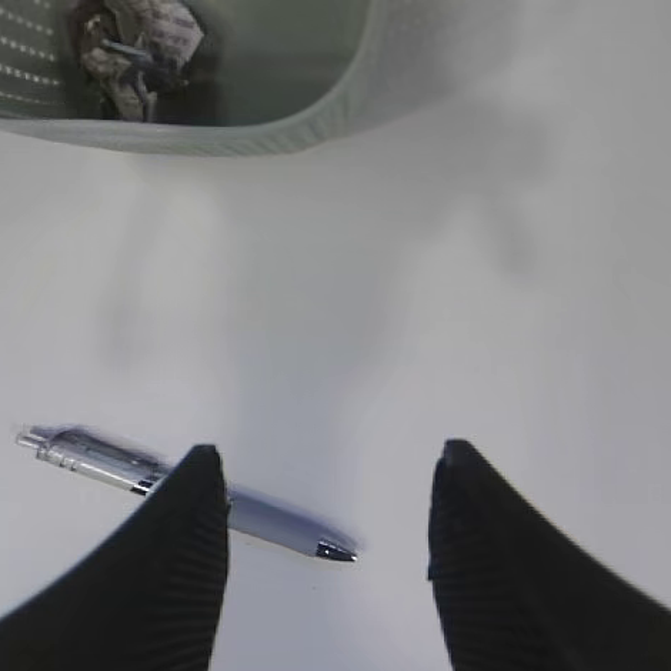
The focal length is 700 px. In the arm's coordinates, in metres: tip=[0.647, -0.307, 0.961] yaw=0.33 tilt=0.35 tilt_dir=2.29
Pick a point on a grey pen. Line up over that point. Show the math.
Grey pen: at (73, 448)
Spot straight below the gripper: (372, 333)
Error right in the picture: about -0.124 m
Error up in the picture: about -0.048 m
Picture right, in the arm's axes = (cos(yaw), sin(yaw)) = (cos(0.33), sin(0.33)) = (0.946, 0.324)
Picture up, in the arm's axes = (-sin(yaw), cos(yaw)) = (-0.324, 0.946)
Move = error right * picture right + error up * picture up = -0.124 * (0.946, 0.324) + (-0.048) * (-0.324, 0.946) = (-0.102, -0.086) m
Target = tip + move = (0.647, -0.307) + (-0.102, -0.086) = (0.545, -0.393) m
Length of the move = sqrt((-0.102)^2 + (-0.086)^2) = 0.133 m
Lined up before the move (within 0.02 m)? 0.133 >= 0.02, so no
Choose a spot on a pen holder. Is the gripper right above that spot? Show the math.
Pen holder: at (286, 64)
Spot straight below the gripper: (372, 333)
Error right in the picture: about -0.035 m
Error up in the picture: about 0.109 m
Picture right, in the arm's axes = (cos(yaw), sin(yaw)) = (cos(0.33), sin(0.33)) = (0.946, 0.324)
Picture up, in the arm's axes = (-sin(yaw), cos(yaw)) = (-0.324, 0.946)
Move = error right * picture right + error up * picture up = -0.035 * (0.946, 0.324) + 0.109 * (-0.324, 0.946) = (-0.068, 0.092) m
Target = tip + move = (0.647, -0.307) + (-0.068, 0.092) = (0.579, -0.215) m
Length of the move = sqrt((-0.068)^2 + 0.092^2) = 0.114 m
Lined up (within 0.02 m)? 0.114 >= 0.02, so no
